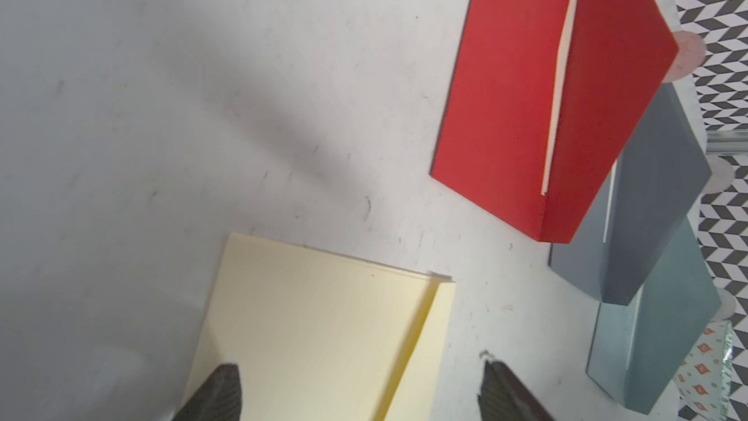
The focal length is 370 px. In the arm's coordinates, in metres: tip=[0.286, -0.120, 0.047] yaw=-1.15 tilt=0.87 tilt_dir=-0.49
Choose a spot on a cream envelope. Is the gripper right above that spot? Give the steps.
Cream envelope: pixel (327, 326)
Spot straight below the gripper: (278, 333)
Gap right in the image ≈ 0.019 m
Gap up in the image ≈ -0.003 m
Image right, in the arm's axes = (cos(yaw), sin(yaw)) = (cos(-1.15), sin(-1.15)) = (0.408, -0.913)
Image up, in the arm's axes = (-sin(yaw), cos(yaw)) = (0.913, 0.408)
Move = gap right × image right + gap up × image up = 0.019 × (0.408, -0.913) + (-0.003) × (0.913, 0.408) = (0.005, -0.019) m
New position = tip + move = (0.286, -0.120) + (0.005, -0.019) = (0.291, -0.139) m
Length of the move = √(0.005² + (-0.019)²) = 0.01965 m
Lined up (within 0.02 m)? 0.01965 < 0.02, so yes
